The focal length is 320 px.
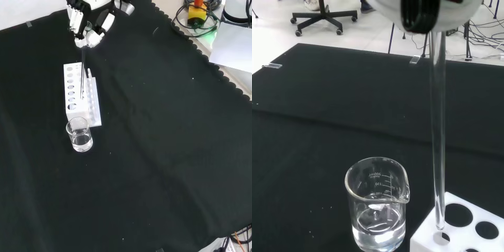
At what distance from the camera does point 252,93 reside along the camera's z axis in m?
0.694

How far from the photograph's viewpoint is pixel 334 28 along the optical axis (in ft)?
10.350

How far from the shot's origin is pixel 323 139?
1.830 ft

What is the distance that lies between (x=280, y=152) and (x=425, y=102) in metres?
0.293

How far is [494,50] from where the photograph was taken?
2.652 metres

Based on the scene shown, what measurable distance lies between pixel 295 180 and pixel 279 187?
0.024 metres

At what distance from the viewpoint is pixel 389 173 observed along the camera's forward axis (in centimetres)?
37.7

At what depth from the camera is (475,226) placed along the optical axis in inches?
11.99

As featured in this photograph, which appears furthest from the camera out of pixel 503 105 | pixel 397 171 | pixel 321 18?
pixel 321 18

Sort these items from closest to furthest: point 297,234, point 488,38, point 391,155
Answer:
point 297,234 < point 391,155 < point 488,38

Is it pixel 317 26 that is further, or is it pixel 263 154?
pixel 317 26

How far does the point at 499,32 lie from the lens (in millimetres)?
2946

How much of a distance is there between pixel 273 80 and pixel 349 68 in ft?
0.573

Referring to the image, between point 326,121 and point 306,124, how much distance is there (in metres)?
0.036

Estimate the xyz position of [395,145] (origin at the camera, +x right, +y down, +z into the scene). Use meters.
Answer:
(0.029, 0.032, 0.537)

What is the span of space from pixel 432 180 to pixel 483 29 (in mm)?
2889

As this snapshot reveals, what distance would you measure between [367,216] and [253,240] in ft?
0.516

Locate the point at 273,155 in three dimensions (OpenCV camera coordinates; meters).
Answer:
(-0.168, 0.048, 0.529)

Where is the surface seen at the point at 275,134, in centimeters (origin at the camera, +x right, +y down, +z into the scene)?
(-18.1, 1.4, 57.6)

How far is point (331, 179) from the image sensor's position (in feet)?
1.571

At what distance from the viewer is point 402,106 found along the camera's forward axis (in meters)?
0.633

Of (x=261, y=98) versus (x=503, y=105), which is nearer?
(x=503, y=105)

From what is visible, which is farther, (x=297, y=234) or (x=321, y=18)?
(x=321, y=18)
